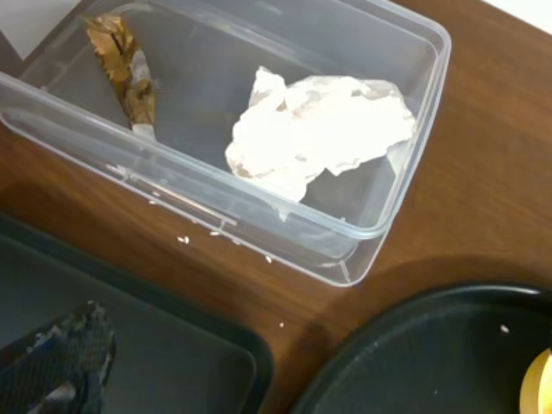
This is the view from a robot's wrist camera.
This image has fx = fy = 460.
In a left-right flipped copy of this image, is the brownish-gold wrapper to the left or right of the gripper? Return JSON.
=> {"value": "right"}
To spot the brownish-gold wrapper near the end of an edge-to-edge sweep of the photo, should the sweep begin at the left or right edge? Return JSON.
=> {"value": "right"}
